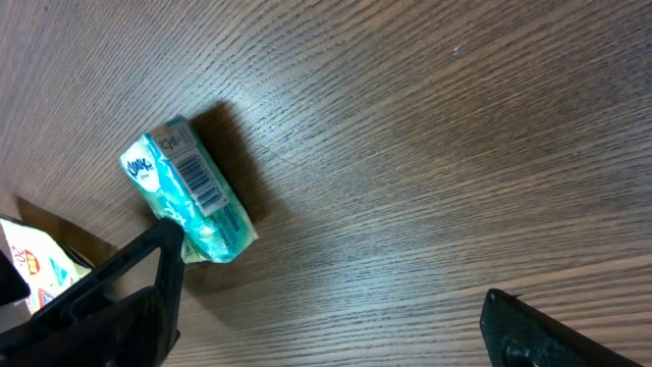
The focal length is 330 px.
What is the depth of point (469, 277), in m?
0.146
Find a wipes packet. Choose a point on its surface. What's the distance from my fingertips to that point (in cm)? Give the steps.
Where the fingertips would meet: pixel (322, 304), depth ≈ 9.5 cm
Wipes packet: pixel (166, 162), depth ≈ 14.9 cm
Ahead = object depth - fingertip depth = 14.9 - 9.5 = 5.4 cm
Right of the fingertips ≈ -7.1 cm
Down from the fingertips ≈ -4.4 cm
Distance = √(ahead² + right² + down²) = √(5.4² + (-7.1)² + (-4.4)²) = 9.9 cm
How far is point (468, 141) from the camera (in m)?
0.122
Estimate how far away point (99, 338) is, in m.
0.068
